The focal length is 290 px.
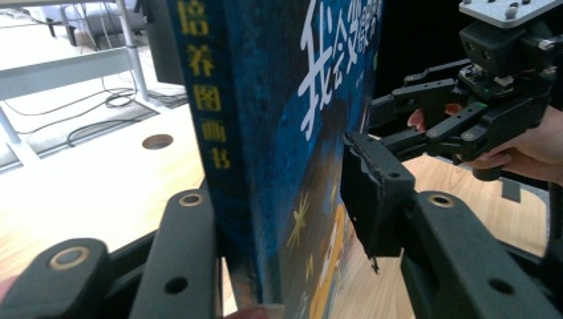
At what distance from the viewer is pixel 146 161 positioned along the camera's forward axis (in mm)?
426

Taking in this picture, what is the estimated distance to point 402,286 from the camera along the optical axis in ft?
0.887

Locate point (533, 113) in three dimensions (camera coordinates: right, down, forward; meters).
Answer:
(0.172, -0.031, 0.194)

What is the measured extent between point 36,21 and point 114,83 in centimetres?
244.8

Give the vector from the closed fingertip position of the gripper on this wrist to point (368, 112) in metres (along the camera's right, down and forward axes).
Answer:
(0.064, -0.046, 0.130)

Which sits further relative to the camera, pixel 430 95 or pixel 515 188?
pixel 515 188

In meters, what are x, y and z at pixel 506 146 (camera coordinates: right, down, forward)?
(0.170, -0.009, 0.214)

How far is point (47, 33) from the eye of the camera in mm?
3479

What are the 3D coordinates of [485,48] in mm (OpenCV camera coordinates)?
(135, -72, 187)

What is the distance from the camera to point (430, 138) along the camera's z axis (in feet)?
0.661

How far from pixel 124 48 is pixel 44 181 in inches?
67.53

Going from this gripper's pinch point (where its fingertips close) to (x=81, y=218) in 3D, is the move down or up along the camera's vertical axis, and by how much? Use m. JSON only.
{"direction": "down", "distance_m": 0.062}

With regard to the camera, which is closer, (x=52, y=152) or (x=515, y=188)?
(x=515, y=188)

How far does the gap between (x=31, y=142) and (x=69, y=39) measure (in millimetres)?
2351

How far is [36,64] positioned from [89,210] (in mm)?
1614

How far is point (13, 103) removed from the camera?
6.325ft

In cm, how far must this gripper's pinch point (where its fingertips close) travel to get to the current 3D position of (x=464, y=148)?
13.9

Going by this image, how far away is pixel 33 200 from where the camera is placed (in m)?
0.353

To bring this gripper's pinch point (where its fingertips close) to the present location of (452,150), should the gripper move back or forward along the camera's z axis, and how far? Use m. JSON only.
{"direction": "forward", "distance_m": 0.087}

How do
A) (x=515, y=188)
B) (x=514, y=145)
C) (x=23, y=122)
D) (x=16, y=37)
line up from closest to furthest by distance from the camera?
1. (x=514, y=145)
2. (x=515, y=188)
3. (x=23, y=122)
4. (x=16, y=37)

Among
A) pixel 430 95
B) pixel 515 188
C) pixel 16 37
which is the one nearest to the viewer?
pixel 430 95

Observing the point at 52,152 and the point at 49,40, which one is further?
the point at 49,40

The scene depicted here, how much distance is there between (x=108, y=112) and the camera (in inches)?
74.95

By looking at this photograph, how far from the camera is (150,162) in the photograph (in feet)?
1.392

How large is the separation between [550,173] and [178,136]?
0.473 meters

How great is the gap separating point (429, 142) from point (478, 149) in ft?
0.099

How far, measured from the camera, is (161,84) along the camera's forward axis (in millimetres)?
2254
